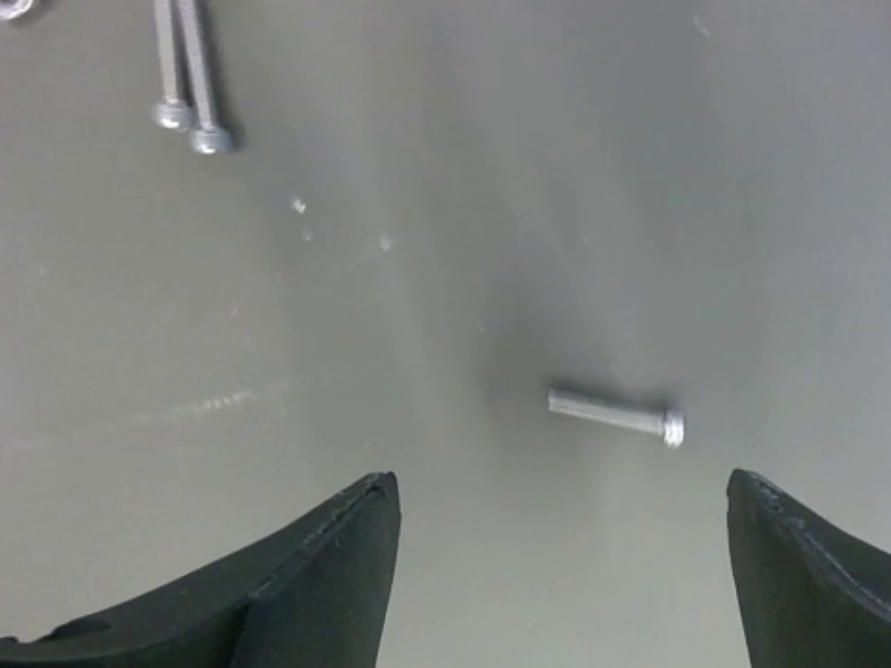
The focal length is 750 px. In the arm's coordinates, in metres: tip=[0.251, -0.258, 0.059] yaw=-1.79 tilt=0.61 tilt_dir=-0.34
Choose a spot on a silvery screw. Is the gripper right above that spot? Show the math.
Silvery screw: at (170, 111)
Going straight down, the gripper lands at: (547, 424)
Error right in the picture ≈ -0.082 m
Error up in the picture ≈ 0.076 m
Picture right, in the arm's axes = (cos(yaw), sin(yaw)) = (cos(-1.79), sin(-1.79)) = (-0.217, -0.976)
Picture up, in the arm's axes = (-sin(yaw), cos(yaw)) = (0.976, -0.217)
Move = error right · picture right + error up · picture up = -0.082 · (-0.217, -0.976) + 0.076 · (0.976, -0.217) = (0.092, 0.064) m
New position = tip + move = (0.251, -0.258) + (0.092, 0.064) = (0.343, -0.194) m
Length of the move = √(0.092² + 0.064²) = 0.112 m
Lined up (within 0.02 m)? 0.112 ≥ 0.02, so no
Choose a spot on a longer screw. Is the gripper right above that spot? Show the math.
Longer screw: at (666, 426)
Going straight down, the gripper lands at: (547, 424)
Error right in the picture ≈ 0.031 m
Error up in the picture ≈ -0.001 m
Picture right, in the arm's axes = (cos(yaw), sin(yaw)) = (cos(-1.79), sin(-1.79)) = (-0.217, -0.976)
Picture up, in the arm's axes = (-sin(yaw), cos(yaw)) = (0.976, -0.217)
Move = error right · picture right + error up · picture up = 0.031 · (-0.217, -0.976) + (-0.001) · (0.976, -0.217) = (-0.008, -0.030) m
New position = tip + move = (0.251, -0.258) + (-0.008, -0.030) = (0.243, -0.288) m
Length of the move = √((-0.008)² + (-0.030)²) = 0.031 m
Lined up (within 0.02 m)? 0.031 ≥ 0.02, so no
